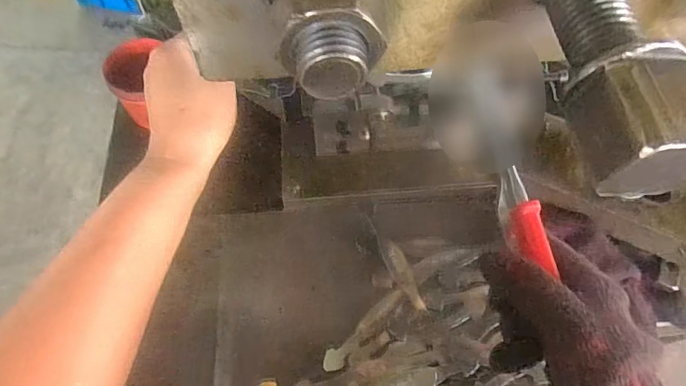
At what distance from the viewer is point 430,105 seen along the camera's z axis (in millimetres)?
451

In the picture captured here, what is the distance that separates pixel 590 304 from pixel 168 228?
0.265 metres

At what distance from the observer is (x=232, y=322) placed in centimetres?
42.2

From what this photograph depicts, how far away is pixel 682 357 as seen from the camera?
117.3 centimetres

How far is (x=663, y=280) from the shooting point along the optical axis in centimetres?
41.8

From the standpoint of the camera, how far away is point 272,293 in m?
0.436

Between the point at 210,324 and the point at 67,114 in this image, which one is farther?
the point at 67,114

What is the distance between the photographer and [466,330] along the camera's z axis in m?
0.411

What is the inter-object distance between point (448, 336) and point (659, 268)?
0.697ft

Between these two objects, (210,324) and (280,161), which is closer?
(210,324)

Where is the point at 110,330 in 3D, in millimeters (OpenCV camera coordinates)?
(-138, 82, 263)

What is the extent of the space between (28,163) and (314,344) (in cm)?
142.9

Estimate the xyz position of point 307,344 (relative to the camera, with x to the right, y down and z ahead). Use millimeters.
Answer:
(-33, 141, 413)

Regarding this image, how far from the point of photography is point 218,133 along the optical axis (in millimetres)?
304

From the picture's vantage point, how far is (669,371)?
116.7 centimetres

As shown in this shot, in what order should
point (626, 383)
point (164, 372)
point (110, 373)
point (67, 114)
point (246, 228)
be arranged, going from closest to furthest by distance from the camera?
point (626, 383) < point (110, 373) < point (164, 372) < point (246, 228) < point (67, 114)

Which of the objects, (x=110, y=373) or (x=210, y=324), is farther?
(x=210, y=324)

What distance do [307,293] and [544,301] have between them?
0.763 ft

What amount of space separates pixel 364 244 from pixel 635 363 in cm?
24.9

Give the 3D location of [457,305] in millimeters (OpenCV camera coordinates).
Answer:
(108, 107, 422)

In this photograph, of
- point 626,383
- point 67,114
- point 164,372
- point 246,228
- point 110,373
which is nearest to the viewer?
point 626,383

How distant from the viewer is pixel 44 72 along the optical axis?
1529 mm

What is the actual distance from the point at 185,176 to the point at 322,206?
0.644 feet
